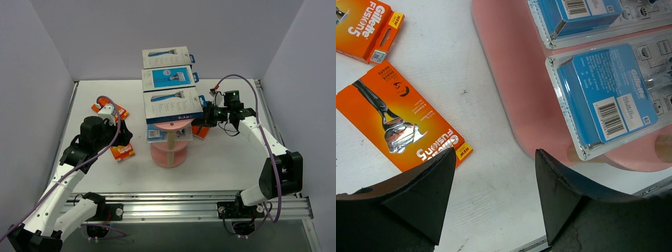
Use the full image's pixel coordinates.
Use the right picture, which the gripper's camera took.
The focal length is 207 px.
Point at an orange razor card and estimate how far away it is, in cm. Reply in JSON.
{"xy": [404, 118], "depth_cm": 31.4}
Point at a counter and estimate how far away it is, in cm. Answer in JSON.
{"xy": [441, 52], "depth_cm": 36.5}
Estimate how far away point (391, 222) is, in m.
0.065
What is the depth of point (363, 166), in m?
0.309
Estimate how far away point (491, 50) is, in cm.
36.3
